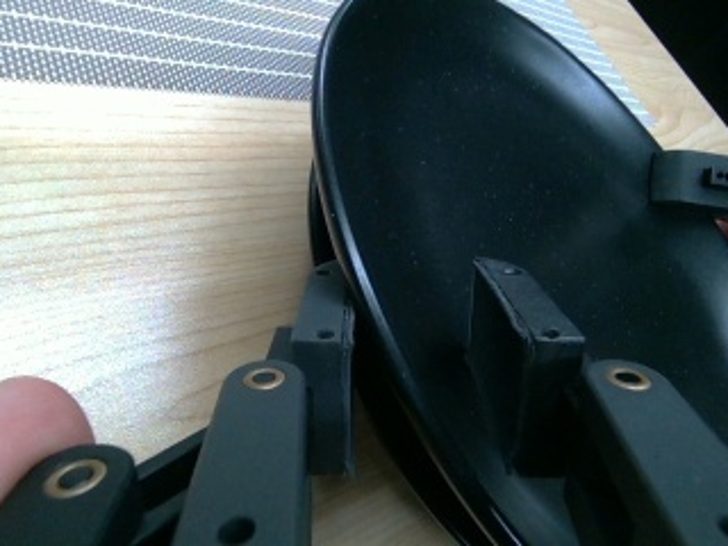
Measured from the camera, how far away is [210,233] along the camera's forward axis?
5.74 inches

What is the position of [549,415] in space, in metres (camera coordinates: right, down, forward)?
(0.029, 0.022, 0.076)

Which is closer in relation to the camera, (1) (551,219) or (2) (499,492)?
(2) (499,492)

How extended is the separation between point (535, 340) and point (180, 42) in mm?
166

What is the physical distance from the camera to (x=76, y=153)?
13.7cm

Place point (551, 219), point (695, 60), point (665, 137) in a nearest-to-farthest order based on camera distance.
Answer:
point (551, 219) < point (665, 137) < point (695, 60)

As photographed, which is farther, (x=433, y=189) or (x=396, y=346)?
(x=433, y=189)

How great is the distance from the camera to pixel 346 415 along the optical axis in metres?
0.077

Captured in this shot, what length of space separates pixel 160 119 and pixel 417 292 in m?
0.101

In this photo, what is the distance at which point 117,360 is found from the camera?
0.117 m

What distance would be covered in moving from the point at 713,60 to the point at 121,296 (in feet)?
4.369

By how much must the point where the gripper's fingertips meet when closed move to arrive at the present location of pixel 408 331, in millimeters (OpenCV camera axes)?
(-2, 4, -12)

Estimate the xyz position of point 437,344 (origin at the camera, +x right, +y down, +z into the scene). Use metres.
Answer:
(0.017, 0.016, 0.110)

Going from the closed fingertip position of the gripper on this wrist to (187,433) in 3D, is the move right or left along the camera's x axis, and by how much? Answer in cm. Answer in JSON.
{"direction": "left", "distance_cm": 5.3}

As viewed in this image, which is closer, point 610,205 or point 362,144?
point 362,144

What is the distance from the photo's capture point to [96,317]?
0.391 feet

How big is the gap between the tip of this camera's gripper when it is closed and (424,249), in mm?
24

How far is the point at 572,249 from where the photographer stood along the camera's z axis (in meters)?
0.185

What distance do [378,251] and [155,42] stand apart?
4.82 inches

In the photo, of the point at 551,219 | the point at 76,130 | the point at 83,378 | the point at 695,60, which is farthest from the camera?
the point at 695,60

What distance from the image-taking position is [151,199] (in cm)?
14.1

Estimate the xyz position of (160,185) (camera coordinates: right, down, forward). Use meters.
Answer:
(-0.059, -0.026, 0.145)

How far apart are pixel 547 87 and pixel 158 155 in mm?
154

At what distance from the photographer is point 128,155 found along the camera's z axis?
14.4 centimetres

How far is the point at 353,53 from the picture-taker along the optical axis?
0.140m

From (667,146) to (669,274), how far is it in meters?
0.237

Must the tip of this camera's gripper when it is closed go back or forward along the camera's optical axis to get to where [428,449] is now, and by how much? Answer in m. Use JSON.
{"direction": "back", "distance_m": 0.032}
